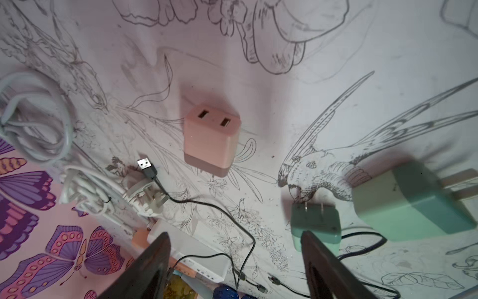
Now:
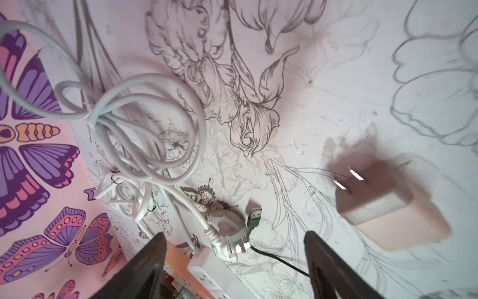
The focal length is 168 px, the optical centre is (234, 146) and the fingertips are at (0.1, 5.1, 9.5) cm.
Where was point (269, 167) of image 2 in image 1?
[122, 115]
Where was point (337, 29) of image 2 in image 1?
out of view
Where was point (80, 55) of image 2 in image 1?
out of view
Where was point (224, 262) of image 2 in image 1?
[176, 227]
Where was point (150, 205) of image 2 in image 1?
[102, 196]
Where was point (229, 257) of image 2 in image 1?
[145, 211]
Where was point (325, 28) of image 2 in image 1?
out of view
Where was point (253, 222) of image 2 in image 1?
[147, 171]
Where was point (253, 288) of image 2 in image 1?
[208, 243]
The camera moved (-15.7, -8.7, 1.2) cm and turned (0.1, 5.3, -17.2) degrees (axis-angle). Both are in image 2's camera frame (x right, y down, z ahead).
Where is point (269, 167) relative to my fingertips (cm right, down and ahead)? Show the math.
Match in image 1: (122, 115)
Lens distortion: small
Without the rotation = (122, 115) rotated by (-0.1, -5.3, 17.2) degrees = (114, 77)
Shift in x = 114 - 269 = -155 px
Pixels from centre = 114 - 234 = -120 px
Depth = (focal length · move right - pixels from centre · move ahead) / shift = (168 · (-15.7) - (-120) · 1.2) / (-155) = (-2637.6 - (-144)) / (-155) = -2493.6 / (-155) = 16.1 cm
Right of the camera = (x - centre x) · depth / focal length = (269 - 234) · 16.1 / 168 = 3.4 cm
Down from the camera = (y - centre y) · depth / focal length = (167 - 146) · 16.1 / 168 = 2.0 cm
Offset = (right, down, depth) - fingertips = (3.4, 2.0, 16.1) - (0.1, 5.1, 9.5) = (3.3, -3.1, 6.6) cm
If I closed now, would that point be between the fingertips? no
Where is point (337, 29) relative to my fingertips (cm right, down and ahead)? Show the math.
Match in image 1: out of view, so can't triangulate
Depth ≈ 9.5 cm
Right of the camera ≈ 5.9 cm
Down from the camera ≈ -6.2 cm
Offset = (right, down, depth) - fingertips = (5.9, -6.2, 9.5) - (0.1, 5.1, 9.5) = (5.8, -11.3, 0.0) cm
If I closed now, would that point be between the fingertips? no
